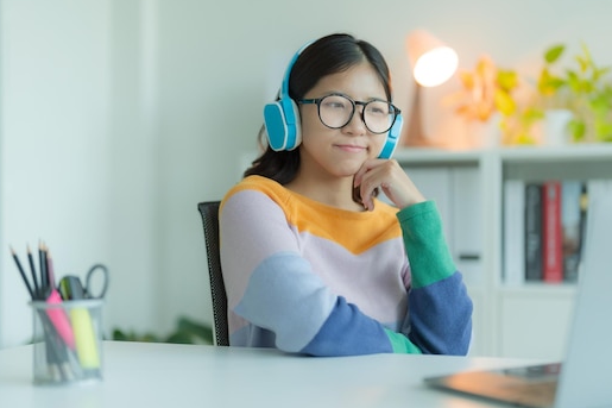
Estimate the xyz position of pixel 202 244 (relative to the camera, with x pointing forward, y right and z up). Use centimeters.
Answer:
(339, -41, -16)

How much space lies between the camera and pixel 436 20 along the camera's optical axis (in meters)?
3.10

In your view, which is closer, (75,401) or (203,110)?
(75,401)

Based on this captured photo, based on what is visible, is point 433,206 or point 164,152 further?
point 164,152

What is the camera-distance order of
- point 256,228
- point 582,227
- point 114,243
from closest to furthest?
point 256,228 → point 582,227 → point 114,243

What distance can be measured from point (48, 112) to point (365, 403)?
2.43 m

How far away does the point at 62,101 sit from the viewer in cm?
308

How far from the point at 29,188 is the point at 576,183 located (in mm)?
1805

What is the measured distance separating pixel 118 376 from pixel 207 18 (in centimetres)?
259

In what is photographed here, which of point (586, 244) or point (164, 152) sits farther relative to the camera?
point (164, 152)

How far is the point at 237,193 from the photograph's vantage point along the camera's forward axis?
1380 mm

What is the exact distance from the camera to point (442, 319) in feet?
4.46

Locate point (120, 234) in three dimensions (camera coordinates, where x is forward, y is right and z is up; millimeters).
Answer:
(3384, -733, -122)

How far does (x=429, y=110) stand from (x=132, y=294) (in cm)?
136

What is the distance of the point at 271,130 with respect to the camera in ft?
4.85

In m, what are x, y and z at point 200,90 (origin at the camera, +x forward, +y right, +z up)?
(3.40, -0.42, 0.45)

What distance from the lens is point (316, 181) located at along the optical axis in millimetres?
1539

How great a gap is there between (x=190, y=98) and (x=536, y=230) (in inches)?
57.4

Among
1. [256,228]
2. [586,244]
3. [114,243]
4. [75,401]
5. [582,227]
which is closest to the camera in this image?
[586,244]

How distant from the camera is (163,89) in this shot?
3451 mm

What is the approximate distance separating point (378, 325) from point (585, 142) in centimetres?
187

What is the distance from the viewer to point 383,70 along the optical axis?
1.54 m

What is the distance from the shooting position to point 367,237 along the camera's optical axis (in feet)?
4.92
